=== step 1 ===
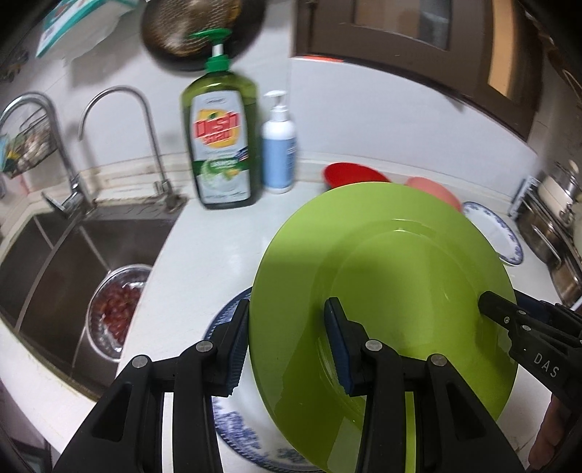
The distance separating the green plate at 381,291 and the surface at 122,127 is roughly 53 cm.
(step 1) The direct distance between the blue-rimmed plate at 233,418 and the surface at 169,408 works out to 6 cm.
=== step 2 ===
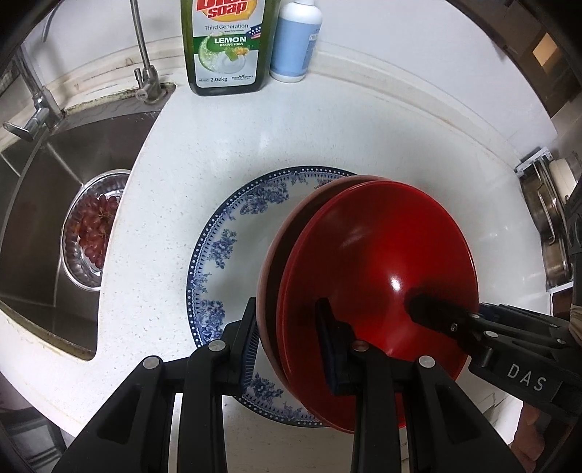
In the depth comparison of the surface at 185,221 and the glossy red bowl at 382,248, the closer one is the glossy red bowl at 382,248.
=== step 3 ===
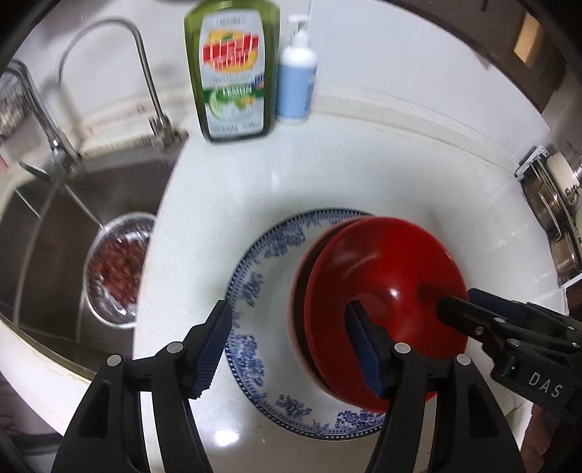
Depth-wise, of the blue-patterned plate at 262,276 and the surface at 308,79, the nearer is the blue-patterned plate at 262,276.
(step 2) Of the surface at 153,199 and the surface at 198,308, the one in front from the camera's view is the surface at 198,308.
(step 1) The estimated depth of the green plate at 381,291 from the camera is 13 cm.
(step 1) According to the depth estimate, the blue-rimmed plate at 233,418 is 15 cm from the camera.
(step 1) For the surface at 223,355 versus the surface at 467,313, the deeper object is the surface at 467,313.
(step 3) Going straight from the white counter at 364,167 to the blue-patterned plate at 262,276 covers 21 cm.
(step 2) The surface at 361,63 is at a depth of 26 cm.
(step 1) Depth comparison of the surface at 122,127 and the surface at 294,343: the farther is the surface at 122,127.
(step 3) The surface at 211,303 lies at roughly 19 cm from the camera.
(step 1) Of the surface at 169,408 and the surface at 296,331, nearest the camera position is the surface at 296,331.
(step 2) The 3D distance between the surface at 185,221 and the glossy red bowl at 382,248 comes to 16 cm.
